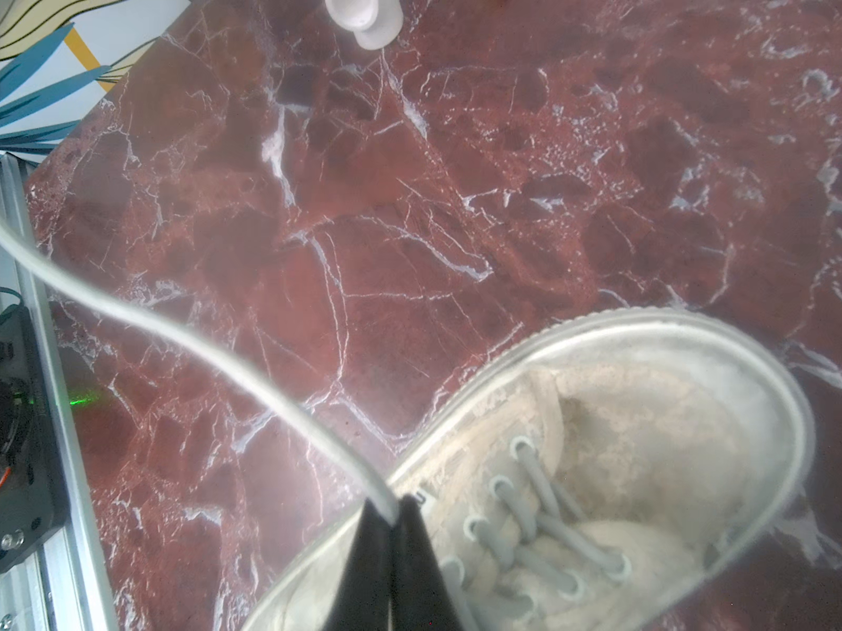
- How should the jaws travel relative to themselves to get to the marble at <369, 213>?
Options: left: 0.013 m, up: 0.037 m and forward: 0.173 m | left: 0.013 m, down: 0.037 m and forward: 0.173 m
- left: 0.013 m, up: 0.037 m and forward: 0.173 m
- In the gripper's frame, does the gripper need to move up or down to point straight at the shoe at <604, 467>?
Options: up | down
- down
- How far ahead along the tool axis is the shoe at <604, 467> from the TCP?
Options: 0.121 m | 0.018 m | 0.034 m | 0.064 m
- 0.034 m
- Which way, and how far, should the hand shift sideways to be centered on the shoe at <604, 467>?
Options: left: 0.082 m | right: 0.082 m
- right: 0.082 m
